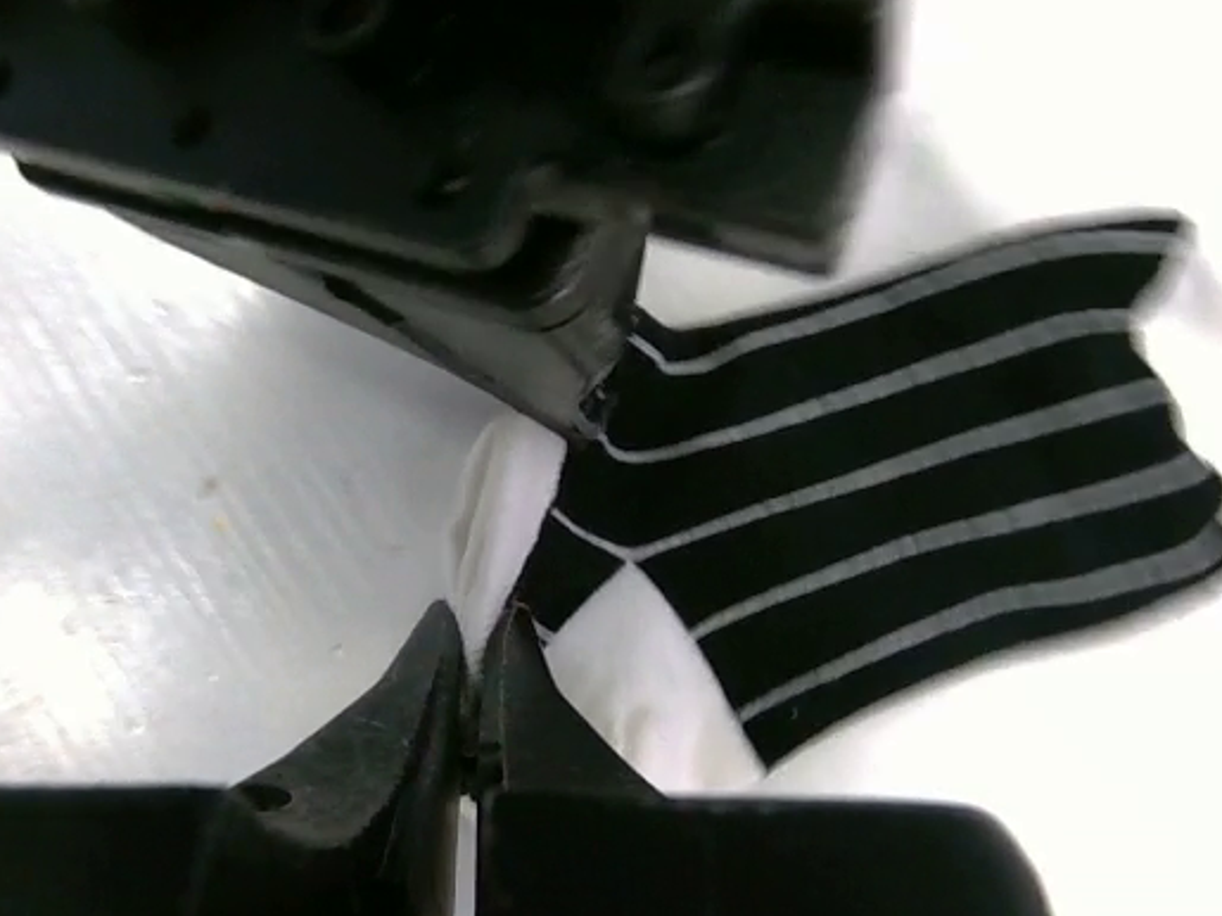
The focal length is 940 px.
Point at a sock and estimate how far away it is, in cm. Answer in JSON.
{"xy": [860, 492], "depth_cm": 18.1}
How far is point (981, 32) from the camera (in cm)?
20.8
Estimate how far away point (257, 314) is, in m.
0.17
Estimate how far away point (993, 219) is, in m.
0.20
